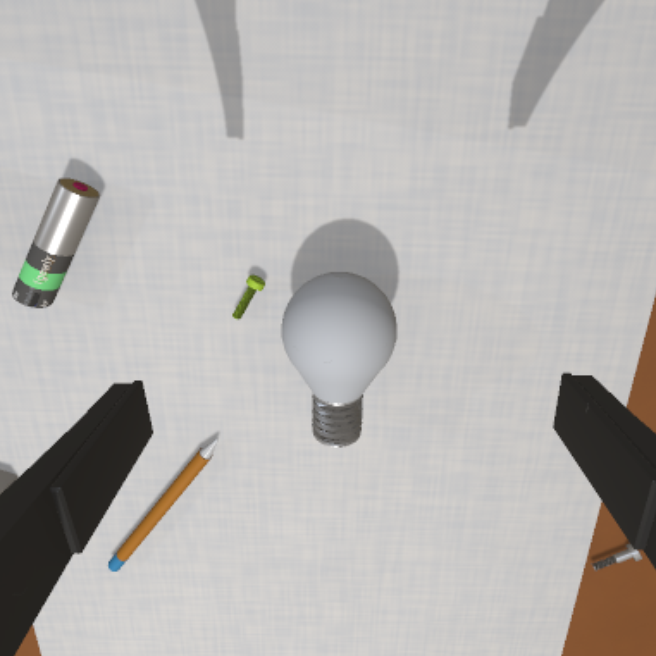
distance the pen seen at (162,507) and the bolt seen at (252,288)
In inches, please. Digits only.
6.1
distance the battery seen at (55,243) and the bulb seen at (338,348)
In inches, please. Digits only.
5.6
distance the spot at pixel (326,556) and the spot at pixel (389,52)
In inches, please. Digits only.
11.9
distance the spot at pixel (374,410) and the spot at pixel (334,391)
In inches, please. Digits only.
2.6
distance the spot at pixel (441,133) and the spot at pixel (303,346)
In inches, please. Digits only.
4.7
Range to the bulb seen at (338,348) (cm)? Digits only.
18.3
